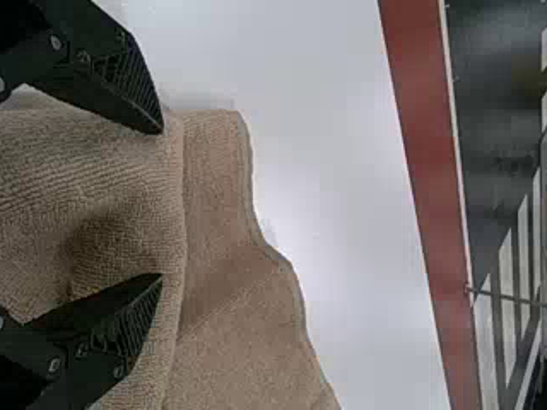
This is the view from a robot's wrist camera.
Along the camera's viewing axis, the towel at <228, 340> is 28cm out.
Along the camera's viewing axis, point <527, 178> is 484cm out.
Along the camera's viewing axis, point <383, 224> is 45cm out.
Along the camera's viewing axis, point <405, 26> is 209cm out.
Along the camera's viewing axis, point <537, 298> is 580cm out.
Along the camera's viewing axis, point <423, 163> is 237cm out.
